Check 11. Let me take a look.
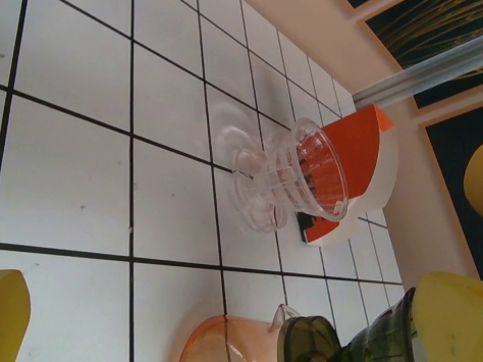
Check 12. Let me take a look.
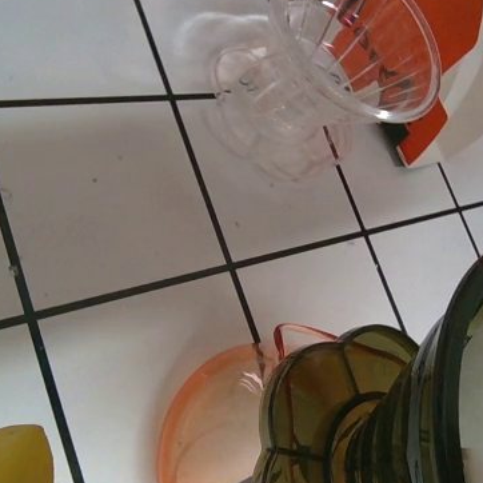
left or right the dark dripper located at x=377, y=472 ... Right
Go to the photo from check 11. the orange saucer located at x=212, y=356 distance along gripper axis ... 137 mm
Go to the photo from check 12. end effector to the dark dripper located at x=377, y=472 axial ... 28 mm
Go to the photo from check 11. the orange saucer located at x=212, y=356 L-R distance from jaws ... Left: 4 mm
